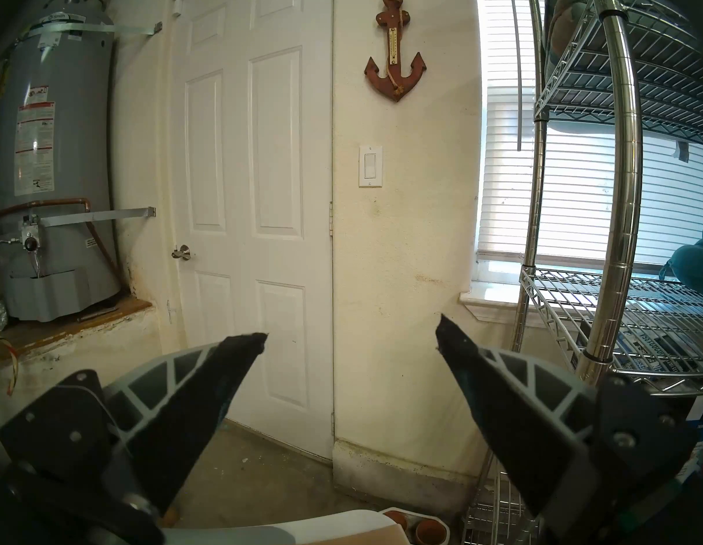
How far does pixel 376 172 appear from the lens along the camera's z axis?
771 millimetres

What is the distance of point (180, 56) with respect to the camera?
3.307ft

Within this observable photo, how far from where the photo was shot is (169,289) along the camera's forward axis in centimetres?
127.4

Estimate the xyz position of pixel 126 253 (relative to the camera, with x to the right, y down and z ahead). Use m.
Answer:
(-1.187, -0.094, 1.348)

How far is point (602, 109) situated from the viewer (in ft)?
1.423

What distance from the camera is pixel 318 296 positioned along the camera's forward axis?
0.974 meters

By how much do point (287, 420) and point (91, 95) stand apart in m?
1.754

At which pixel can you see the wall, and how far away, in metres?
(351, 338), 0.923 metres

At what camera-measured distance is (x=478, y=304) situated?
719mm

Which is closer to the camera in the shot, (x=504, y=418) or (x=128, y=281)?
(x=504, y=418)

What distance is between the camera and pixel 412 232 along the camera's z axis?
768mm

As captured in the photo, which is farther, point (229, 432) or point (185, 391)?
point (229, 432)

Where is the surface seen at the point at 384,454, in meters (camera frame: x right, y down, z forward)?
(0.117, 0.646, 0.961)

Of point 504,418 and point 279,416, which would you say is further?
point 279,416

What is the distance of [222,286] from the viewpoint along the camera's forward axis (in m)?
1.162

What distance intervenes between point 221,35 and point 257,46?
214 millimetres

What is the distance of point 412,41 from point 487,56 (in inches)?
7.75

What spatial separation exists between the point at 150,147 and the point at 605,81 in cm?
154.4
